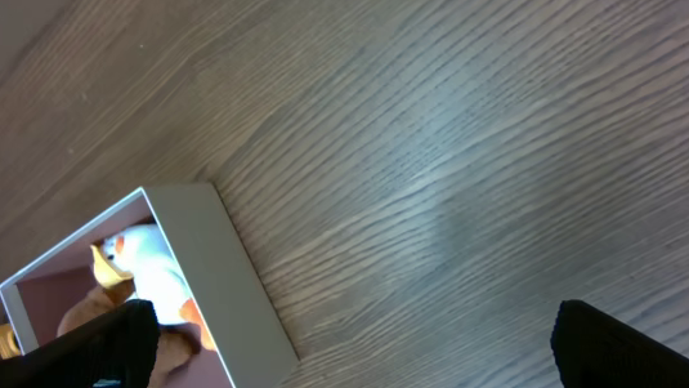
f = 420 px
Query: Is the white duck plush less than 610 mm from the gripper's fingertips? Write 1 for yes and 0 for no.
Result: 1
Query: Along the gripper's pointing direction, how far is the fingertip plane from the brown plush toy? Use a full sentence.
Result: Moving straight along its axis, the tool tip reaches the level of the brown plush toy after 225 mm.
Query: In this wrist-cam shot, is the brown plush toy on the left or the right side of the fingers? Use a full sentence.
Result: In this image, the brown plush toy sits on the gripper's left.
